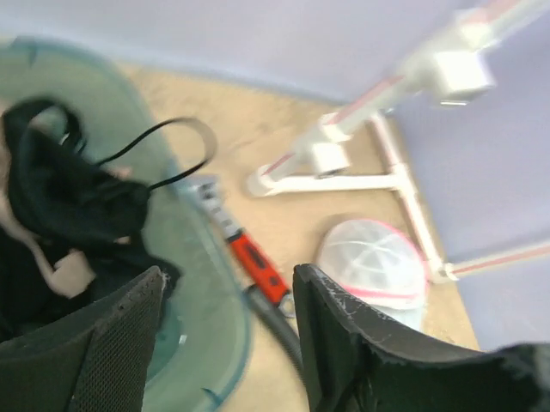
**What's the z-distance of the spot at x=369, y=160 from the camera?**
73.8 cm

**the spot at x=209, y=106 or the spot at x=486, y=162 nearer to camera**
the spot at x=209, y=106

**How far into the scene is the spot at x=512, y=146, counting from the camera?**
72.6 cm

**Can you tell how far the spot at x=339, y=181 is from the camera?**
61.8 cm

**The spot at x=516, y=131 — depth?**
72.1 cm

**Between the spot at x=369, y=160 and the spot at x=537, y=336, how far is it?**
44.5 cm

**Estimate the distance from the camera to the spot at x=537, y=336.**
69.9 cm

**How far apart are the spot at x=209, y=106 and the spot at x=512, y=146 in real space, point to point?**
58.0 cm

